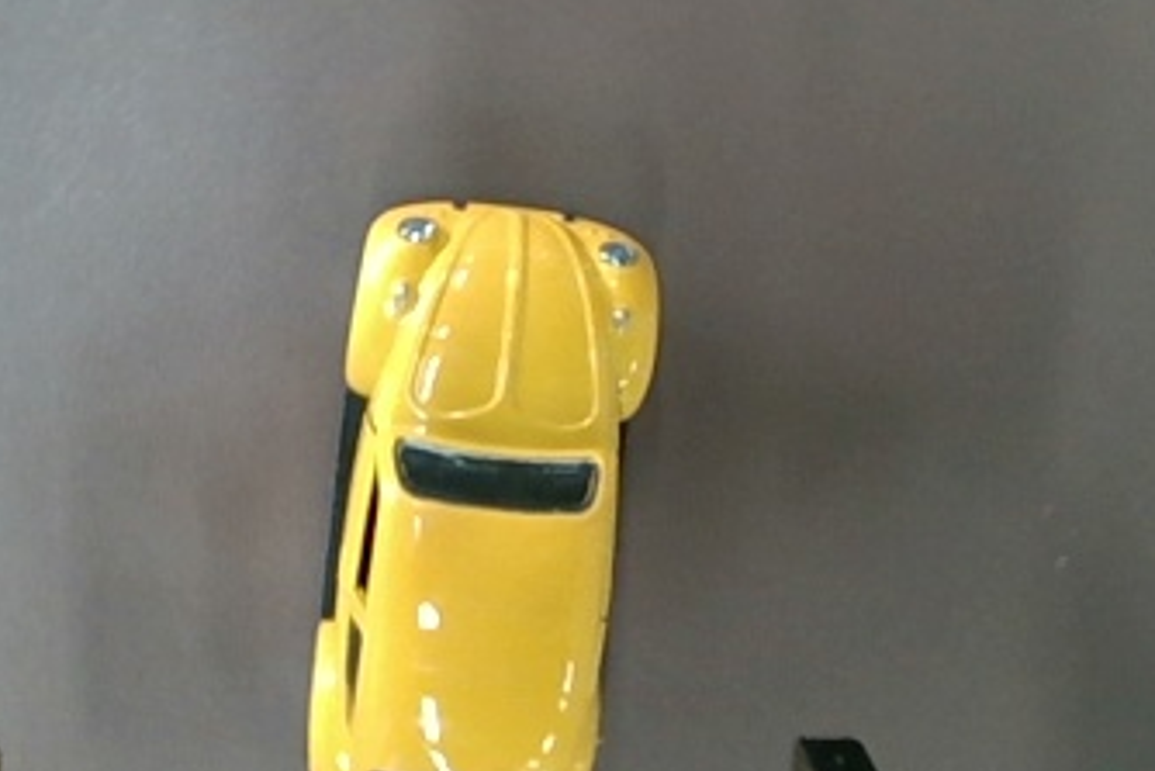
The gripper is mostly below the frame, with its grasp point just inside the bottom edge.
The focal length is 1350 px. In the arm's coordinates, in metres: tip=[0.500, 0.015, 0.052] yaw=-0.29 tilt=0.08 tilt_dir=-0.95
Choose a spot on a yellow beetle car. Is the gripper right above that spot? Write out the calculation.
Yellow beetle car: pixel (499, 347)
Going straight down, the gripper lands at: (400, 665)
Error right in the image ≈ 0.015 m
Error up in the image ≈ 0.043 m
Image right, in the arm's axes = (cos(yaw), sin(yaw)) = (cos(-0.29), sin(-0.29)) = (0.958, -0.286)
Image up, in the arm's axes = (-sin(yaw), cos(yaw)) = (0.286, 0.958)
Move = error right · image right + error up · image up = 0.015 · (0.958, -0.286) + 0.043 · (0.286, 0.958) = (0.027, 0.037) m
Goal = tip + move = (0.500, 0.015) + (0.027, 0.037) = (0.527, 0.052) m
Distance to move = √(0.027² + 0.037²) = 0.046 m
Lined up (within 0.02 m)? 0.046 ≥ 0.02, so no
